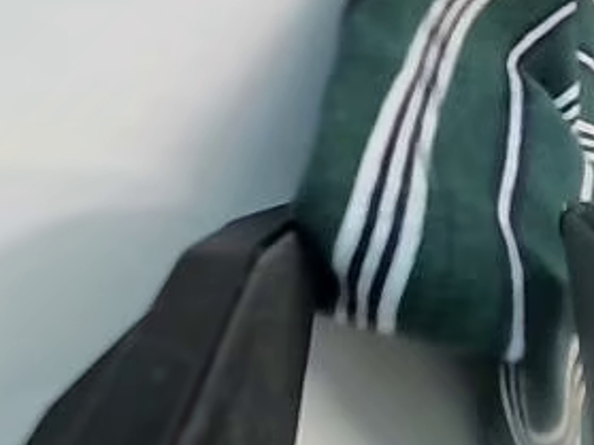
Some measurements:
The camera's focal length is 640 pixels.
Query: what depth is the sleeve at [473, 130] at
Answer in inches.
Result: ~3.7 inches.
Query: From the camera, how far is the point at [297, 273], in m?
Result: ~0.081 metres.
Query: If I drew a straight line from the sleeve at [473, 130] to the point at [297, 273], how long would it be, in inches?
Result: ~1.4 inches.
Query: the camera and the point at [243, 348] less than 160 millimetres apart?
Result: Yes.
